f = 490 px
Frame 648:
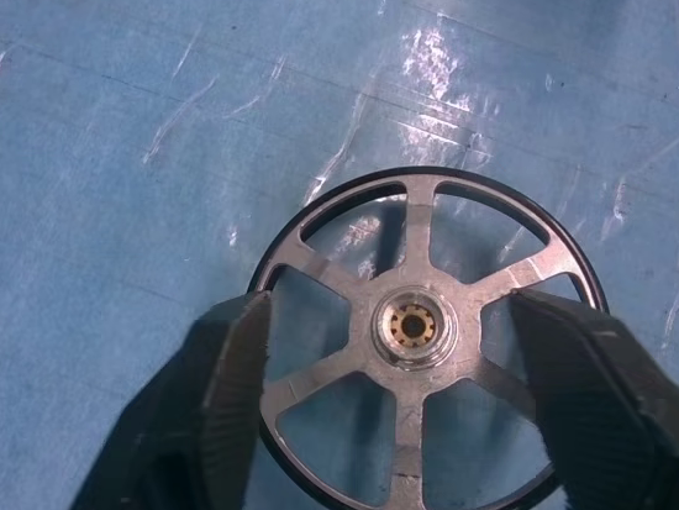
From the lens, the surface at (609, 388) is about 6.8 centimeters away.
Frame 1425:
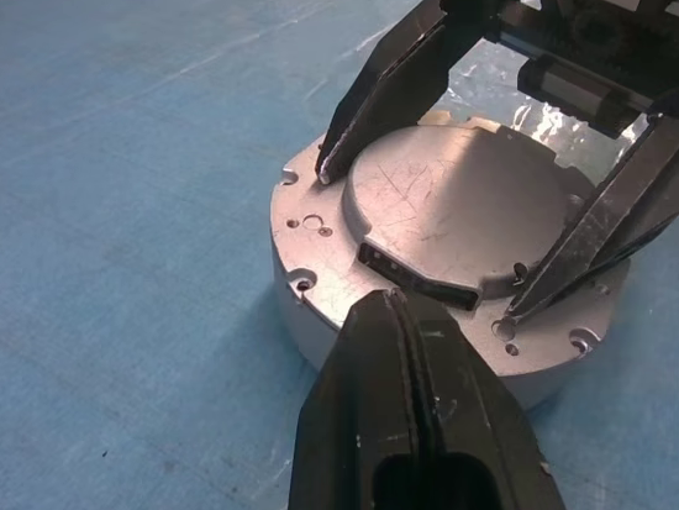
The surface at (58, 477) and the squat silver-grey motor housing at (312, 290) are 8.0 centimeters apart.
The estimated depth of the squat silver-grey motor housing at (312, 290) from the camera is 11.2 centimeters.
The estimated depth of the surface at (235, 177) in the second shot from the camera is 20.6 centimeters.
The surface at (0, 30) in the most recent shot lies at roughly 31.5 centimeters from the camera.
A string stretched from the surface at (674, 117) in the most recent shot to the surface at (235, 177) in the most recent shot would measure 15.4 centimeters.
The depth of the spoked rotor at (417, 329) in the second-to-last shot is 11.1 centimeters.
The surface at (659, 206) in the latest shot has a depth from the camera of 10.3 centimeters.
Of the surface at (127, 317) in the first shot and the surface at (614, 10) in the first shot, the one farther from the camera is the surface at (614, 10) in the first shot.
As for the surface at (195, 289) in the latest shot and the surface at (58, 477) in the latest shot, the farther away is the surface at (195, 289) in the latest shot.
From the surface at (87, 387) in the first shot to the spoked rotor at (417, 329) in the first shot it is 8.9 centimeters.
